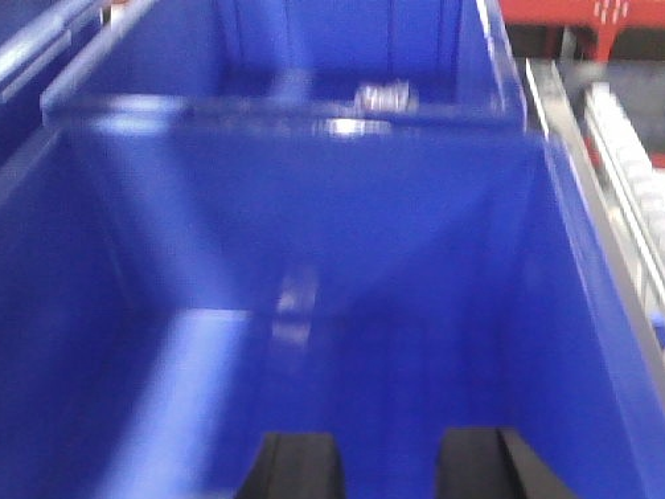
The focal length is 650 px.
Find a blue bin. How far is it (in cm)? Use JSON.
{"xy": [430, 60], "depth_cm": 88.5}
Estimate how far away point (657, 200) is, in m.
0.747
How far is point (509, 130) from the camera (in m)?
0.470
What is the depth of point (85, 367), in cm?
47.4
